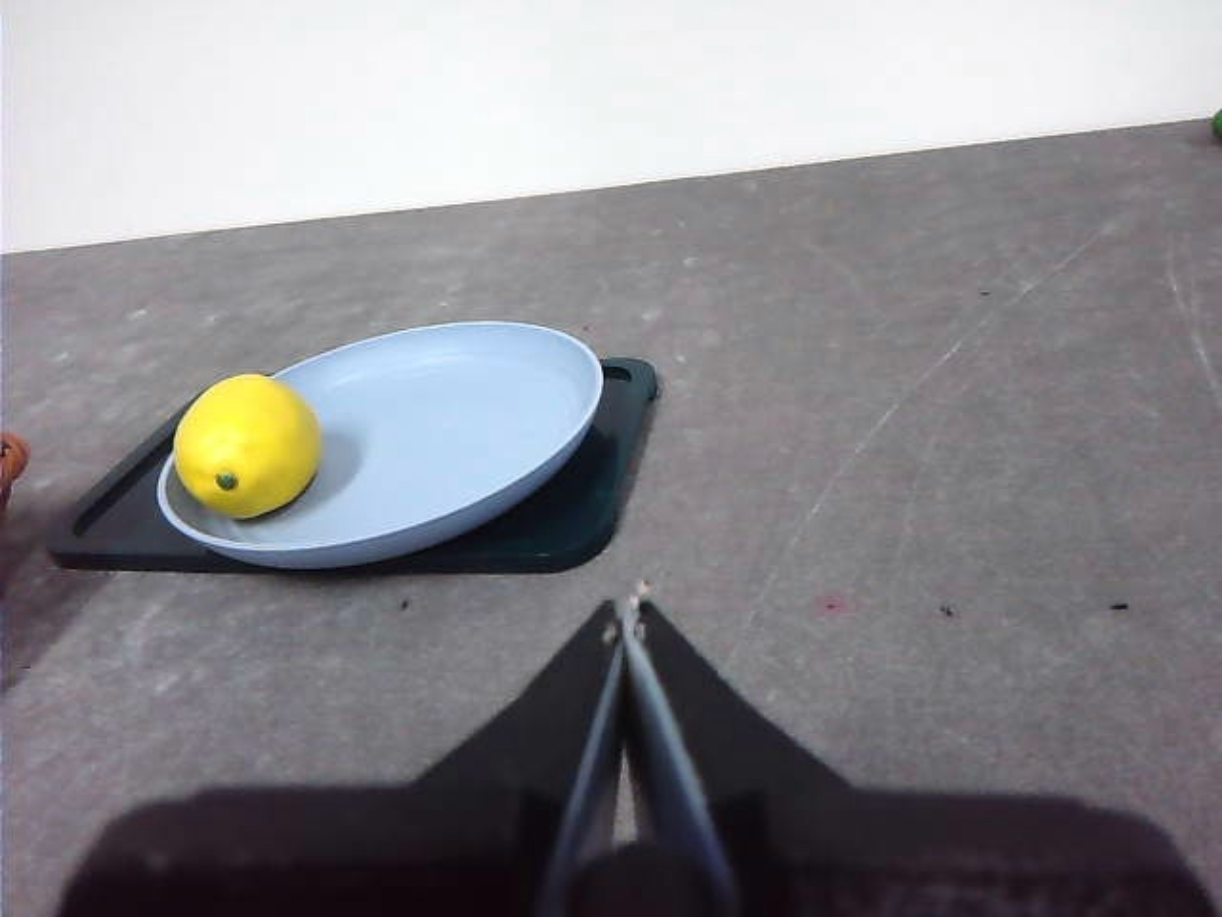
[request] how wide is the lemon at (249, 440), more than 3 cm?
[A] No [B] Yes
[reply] B
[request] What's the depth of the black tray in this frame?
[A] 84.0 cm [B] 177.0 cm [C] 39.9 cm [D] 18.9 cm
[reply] C
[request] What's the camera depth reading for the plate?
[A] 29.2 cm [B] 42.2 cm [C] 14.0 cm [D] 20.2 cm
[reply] B
